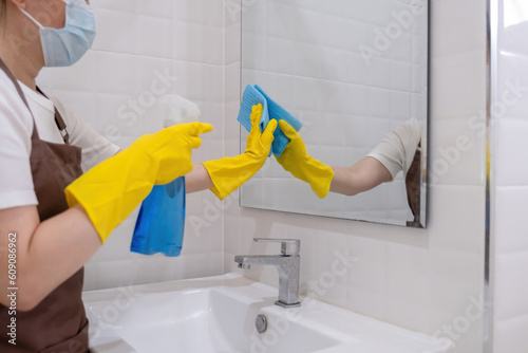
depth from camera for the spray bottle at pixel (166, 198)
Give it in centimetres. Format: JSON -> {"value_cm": 129.3}
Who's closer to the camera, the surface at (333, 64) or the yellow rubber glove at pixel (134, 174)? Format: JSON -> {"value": "yellow rubber glove at pixel (134, 174)"}
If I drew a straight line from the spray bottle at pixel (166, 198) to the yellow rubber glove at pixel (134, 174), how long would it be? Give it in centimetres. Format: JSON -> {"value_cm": 18.1}
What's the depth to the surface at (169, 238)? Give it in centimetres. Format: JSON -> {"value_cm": 128.2}
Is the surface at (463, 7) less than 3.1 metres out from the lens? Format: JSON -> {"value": true}
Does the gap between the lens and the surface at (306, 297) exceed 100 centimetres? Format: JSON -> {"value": true}
